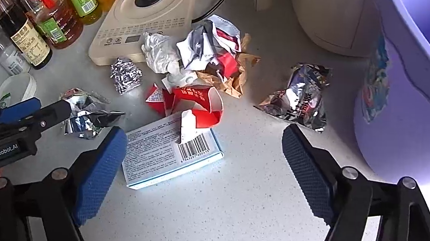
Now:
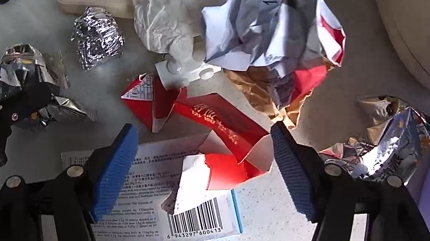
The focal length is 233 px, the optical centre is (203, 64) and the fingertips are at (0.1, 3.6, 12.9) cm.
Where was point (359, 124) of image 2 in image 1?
[280, 82]
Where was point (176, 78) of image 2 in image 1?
[174, 84]
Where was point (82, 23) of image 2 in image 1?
[116, 66]
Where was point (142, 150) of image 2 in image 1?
[162, 121]
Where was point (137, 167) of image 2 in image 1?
[160, 130]
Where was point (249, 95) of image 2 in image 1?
[212, 83]
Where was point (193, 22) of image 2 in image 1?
[176, 52]
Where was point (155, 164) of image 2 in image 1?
[169, 125]
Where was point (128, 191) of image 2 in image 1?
[156, 143]
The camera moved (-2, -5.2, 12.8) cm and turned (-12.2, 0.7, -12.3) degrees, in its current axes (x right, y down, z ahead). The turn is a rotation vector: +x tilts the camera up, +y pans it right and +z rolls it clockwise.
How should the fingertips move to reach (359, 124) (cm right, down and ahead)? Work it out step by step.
In image 1: (280, 82)
Lens distortion: too large to triangulate
Estimated depth ≈ 14.1 cm
Right of the camera ≈ 11.7 cm
Down from the camera ≈ 4.5 cm
From the fingertips = (right, down, depth) − fingertips = (11.7, 4.5, 14.1) − (0.1, 3.6, 12.9) = (11.6, 0.9, 1.2) cm
Between the fingers? no
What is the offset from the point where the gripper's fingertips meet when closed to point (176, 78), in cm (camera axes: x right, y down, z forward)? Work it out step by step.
In image 1: (174, 84)
Lens distortion: small
With the camera's turn undone = (174, 84) rotated by (12.2, -0.7, 12.3) degrees = (173, 28)
Shift in y = 28 − 78 = -50 px
Pixels from centre = 28 − 64 = -36 px
Depth = (focal length × move down − pixels from centre × move ahead) / shift = (233 × (-5.2) − (-36) × 12.8) / (-50) = (-1211.6 − (-460.8)) / (-50) = -750.8 / (-50) = 15.0 cm
Right of the camera = (x − centre x) × depth / focal length = (176 − 203) × 15.0 / 233 = -1.7 cm
Down from the camera = (y − centre y) × depth / focal length = (78 − 64) × 15.0 / 233 = 0.9 cm
From the fingertips = (right, down, depth) − fingertips = (-1.7, 0.9, 15.0) − (0.1, 3.6, 12.9) = (-1.8, -2.7, 2.1) cm
Between the fingers? no
